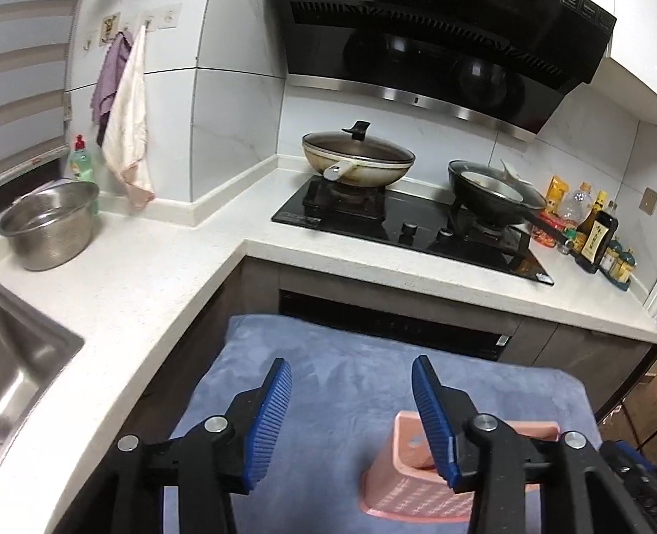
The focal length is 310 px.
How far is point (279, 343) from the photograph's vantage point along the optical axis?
49.5 centimetres

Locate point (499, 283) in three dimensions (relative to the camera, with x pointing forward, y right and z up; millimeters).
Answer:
(655, 398, -36)

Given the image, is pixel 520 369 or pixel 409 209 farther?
pixel 409 209

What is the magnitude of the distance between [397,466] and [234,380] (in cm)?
28.5

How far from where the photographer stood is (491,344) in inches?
27.83

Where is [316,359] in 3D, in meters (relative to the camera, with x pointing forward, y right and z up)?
(0.478, -0.020, -0.146)

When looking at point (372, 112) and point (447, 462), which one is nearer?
point (447, 462)

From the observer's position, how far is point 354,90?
0.934 metres

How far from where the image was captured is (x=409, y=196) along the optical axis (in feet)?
3.499

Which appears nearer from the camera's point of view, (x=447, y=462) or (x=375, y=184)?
(x=447, y=462)

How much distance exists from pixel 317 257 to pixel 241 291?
0.726 feet

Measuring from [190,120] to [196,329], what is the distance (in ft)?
1.382

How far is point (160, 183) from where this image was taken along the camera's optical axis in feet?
2.096

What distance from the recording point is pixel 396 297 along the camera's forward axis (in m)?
0.677

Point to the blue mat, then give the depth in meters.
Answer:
(329, 409), 0.403 meters

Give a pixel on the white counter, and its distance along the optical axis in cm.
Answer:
(145, 277), 49.8 cm

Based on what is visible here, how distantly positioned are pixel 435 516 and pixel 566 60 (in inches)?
39.52

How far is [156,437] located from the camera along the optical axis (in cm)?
40.4

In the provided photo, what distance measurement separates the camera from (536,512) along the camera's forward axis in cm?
25.4

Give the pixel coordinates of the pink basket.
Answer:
[403, 494]
